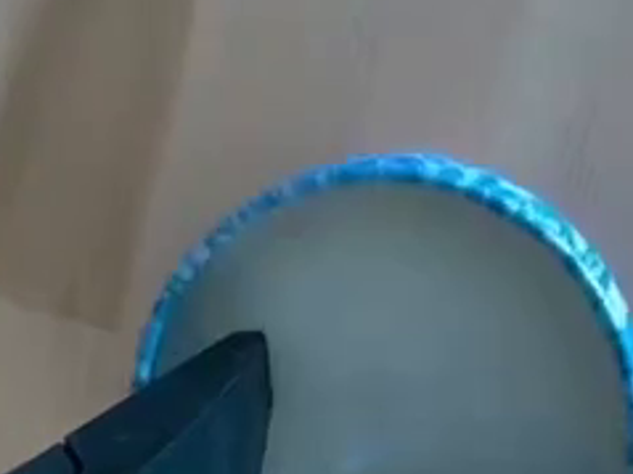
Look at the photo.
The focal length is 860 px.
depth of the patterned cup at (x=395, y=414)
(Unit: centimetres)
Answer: about 10.7 centimetres
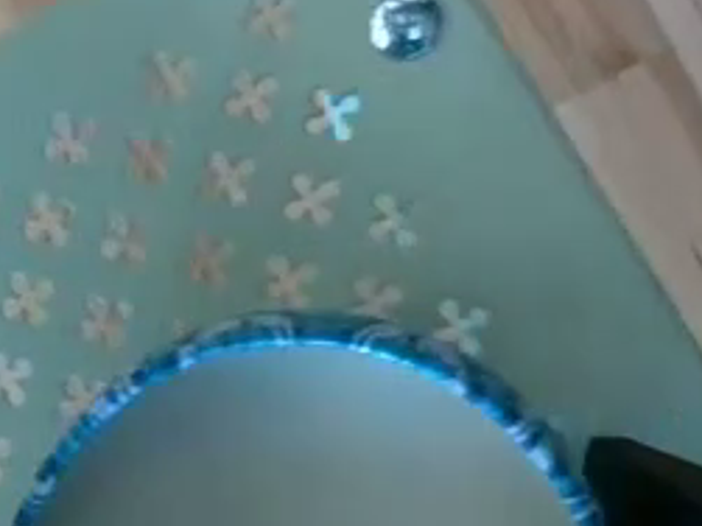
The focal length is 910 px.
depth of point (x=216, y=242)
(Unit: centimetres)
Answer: about 11.7 centimetres
